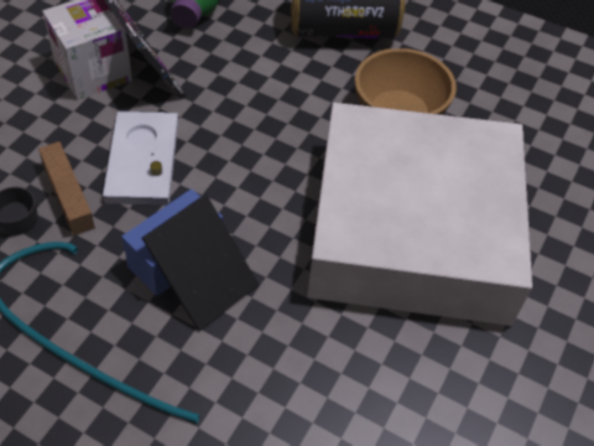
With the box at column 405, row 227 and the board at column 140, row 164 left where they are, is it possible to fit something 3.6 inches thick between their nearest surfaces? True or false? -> True.
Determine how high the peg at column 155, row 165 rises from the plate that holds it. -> 0.4 inches.
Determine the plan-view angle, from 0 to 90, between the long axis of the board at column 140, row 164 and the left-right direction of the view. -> 90 degrees.
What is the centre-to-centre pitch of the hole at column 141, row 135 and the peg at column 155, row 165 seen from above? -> 1.9 inches.
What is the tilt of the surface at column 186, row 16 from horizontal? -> 90 degrees.
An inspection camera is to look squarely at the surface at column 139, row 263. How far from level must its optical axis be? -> 1 degree.
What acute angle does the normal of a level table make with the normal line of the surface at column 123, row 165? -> 0 degrees.
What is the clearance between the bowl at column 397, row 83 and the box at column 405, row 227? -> 0.2 inches.
